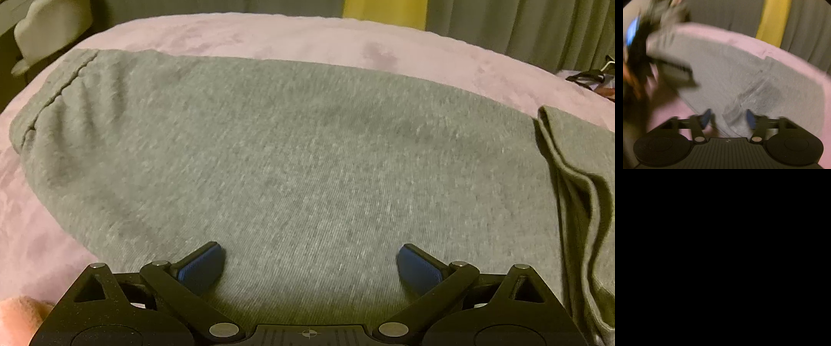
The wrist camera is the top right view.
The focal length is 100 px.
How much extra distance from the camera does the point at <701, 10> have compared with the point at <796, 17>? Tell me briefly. Depth difference is 0.489m.
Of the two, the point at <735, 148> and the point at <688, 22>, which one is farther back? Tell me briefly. The point at <688, 22> is farther.
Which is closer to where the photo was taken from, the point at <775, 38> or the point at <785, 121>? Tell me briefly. Closer: the point at <785, 121>
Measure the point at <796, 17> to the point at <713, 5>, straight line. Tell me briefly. Close to 1.046m.
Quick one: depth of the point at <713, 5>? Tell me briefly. 0.961m.
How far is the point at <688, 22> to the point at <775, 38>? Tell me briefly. Estimated: 1.460m.
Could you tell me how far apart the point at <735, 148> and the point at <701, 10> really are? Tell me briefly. About 1.661m.
